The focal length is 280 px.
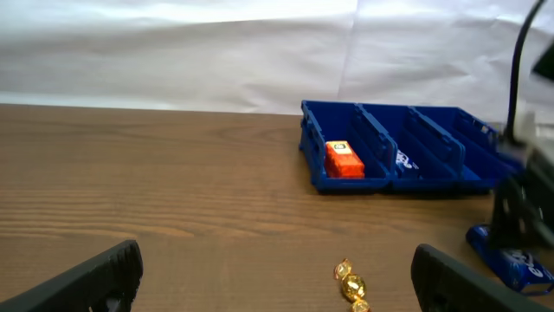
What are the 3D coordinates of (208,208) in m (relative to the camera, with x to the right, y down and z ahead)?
(-0.080, 0.066, 0.358)

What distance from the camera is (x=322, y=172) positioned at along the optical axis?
366 mm

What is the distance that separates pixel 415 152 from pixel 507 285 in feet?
0.76

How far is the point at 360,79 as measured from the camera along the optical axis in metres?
0.59

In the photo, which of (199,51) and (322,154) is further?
(199,51)

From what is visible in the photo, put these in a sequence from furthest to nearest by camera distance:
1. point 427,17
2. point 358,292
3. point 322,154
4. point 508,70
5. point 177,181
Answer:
point 508,70 → point 427,17 → point 177,181 → point 322,154 → point 358,292

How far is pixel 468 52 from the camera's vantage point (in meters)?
0.58

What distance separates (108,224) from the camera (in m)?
0.32

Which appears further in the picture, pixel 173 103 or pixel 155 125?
pixel 173 103

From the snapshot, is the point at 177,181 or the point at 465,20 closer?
the point at 177,181

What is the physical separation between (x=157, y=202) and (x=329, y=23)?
1.435 feet

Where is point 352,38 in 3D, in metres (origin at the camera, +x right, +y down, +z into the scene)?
(0.161, -0.232, 0.549)

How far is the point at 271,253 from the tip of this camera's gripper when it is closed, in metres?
0.22

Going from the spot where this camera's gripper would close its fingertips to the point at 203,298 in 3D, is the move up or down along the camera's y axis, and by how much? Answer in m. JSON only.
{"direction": "down", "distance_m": 0.094}

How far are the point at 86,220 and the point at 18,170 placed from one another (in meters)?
0.17

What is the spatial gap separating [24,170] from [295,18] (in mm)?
500

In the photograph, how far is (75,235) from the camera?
0.31 metres

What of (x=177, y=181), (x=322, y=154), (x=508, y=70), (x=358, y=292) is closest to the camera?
(x=358, y=292)

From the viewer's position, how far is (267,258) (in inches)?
11.74

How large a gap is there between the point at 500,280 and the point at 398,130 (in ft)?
0.94

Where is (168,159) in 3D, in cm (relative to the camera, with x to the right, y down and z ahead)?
(-16.3, 0.4, 44.5)

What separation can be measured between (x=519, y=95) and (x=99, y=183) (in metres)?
0.88

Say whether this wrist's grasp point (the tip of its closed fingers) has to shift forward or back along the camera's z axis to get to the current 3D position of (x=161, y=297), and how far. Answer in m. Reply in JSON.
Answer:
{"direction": "forward", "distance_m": 0.157}

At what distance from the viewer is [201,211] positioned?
1.150ft

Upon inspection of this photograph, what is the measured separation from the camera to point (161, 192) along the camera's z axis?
376mm

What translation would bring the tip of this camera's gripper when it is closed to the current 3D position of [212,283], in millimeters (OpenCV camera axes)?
(-57, 86, 173)

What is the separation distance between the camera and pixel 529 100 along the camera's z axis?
0.66 metres
